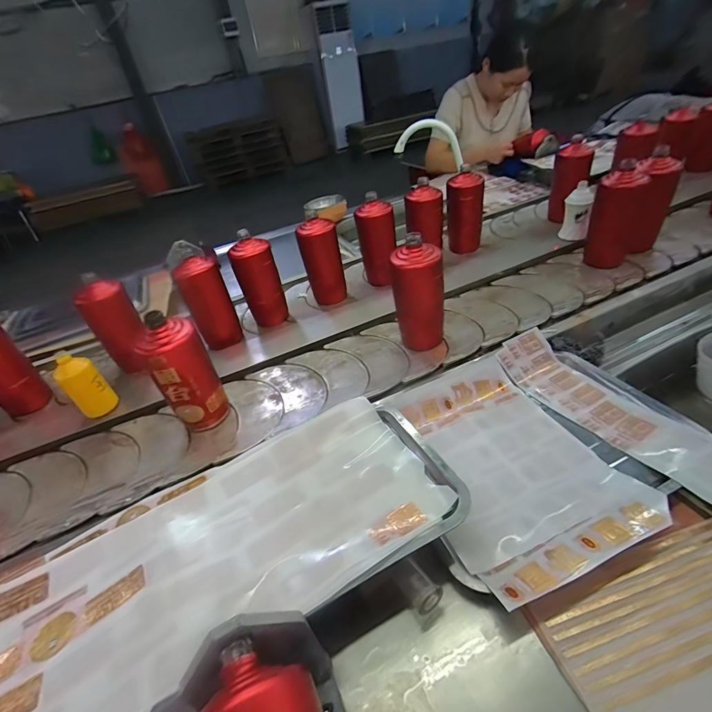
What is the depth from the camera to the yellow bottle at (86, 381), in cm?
63.8
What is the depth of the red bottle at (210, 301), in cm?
75.6
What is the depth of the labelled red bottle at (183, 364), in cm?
56.7
